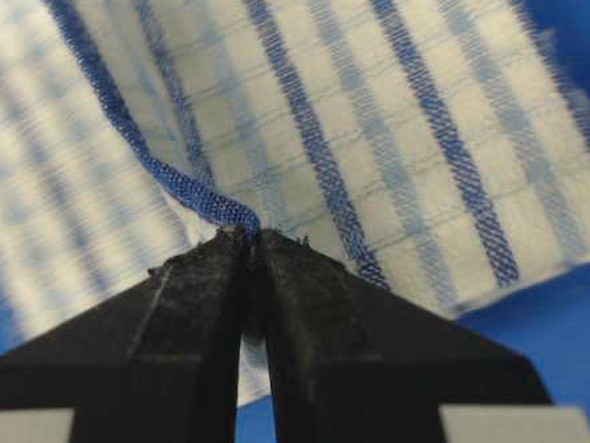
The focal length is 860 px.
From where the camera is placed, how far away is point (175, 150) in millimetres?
214

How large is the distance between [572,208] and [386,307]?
0.357ft

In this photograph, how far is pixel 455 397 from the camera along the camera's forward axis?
0.082 meters

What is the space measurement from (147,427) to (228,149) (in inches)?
5.64

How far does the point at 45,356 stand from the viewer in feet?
0.286

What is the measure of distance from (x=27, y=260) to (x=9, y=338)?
22mm

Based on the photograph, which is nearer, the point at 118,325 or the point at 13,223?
the point at 118,325

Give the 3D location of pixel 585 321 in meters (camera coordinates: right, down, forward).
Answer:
(0.067, 0.023, 0.204)

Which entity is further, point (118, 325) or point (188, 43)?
point (188, 43)

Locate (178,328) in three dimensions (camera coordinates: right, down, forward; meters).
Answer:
(-0.013, 0.012, 0.098)

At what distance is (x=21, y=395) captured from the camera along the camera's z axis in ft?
0.259

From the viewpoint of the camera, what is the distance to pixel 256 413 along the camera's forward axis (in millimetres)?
219

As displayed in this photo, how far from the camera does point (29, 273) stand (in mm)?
229

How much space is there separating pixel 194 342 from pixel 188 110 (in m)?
0.133

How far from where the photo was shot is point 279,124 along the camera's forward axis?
0.702ft

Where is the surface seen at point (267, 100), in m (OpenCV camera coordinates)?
(-0.007, -0.030, 0.215)

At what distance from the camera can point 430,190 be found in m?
0.207

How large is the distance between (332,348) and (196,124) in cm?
13.3

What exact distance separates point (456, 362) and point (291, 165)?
12.8cm

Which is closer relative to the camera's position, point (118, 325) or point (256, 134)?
point (118, 325)

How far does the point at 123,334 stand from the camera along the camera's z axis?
0.095 metres
